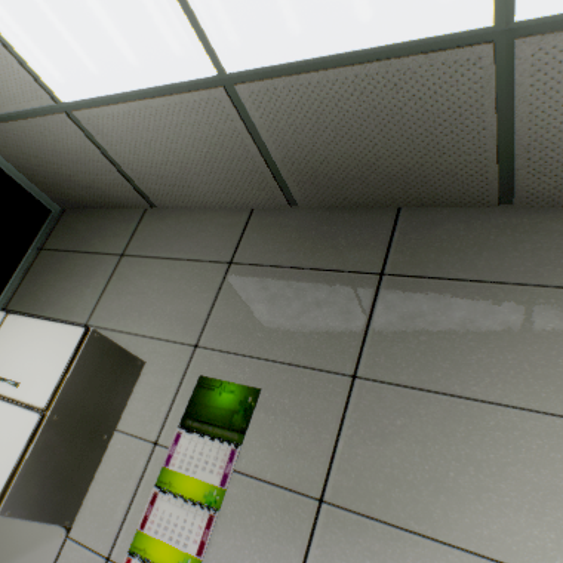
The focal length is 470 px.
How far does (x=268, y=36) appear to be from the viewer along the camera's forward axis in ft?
5.54

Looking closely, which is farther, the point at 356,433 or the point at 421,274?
the point at 421,274

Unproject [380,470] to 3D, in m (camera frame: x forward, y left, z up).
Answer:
(1.70, -0.35, -0.68)

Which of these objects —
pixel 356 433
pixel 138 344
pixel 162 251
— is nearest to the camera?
pixel 356 433

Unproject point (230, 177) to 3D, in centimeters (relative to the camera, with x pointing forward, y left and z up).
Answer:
(248, 27, 54)

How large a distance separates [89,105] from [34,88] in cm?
28

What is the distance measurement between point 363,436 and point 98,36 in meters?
1.89

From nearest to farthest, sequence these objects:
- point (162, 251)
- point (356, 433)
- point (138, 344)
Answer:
point (356, 433)
point (138, 344)
point (162, 251)

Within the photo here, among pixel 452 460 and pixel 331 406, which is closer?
pixel 452 460

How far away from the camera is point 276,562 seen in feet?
5.44

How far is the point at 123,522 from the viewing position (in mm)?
1955

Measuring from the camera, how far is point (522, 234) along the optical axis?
78.0 inches

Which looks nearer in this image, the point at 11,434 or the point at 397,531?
the point at 397,531

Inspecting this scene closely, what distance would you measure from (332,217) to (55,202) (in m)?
2.15

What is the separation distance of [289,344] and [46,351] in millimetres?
1087

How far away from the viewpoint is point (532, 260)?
191cm

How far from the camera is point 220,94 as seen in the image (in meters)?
1.99

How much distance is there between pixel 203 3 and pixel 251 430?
1615mm

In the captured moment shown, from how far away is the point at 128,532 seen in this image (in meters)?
1.92

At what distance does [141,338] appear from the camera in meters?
2.47

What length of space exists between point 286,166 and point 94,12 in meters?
0.99

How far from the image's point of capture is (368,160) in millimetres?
2076

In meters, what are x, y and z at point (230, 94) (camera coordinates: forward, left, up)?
(1.99, 0.22, 0.78)
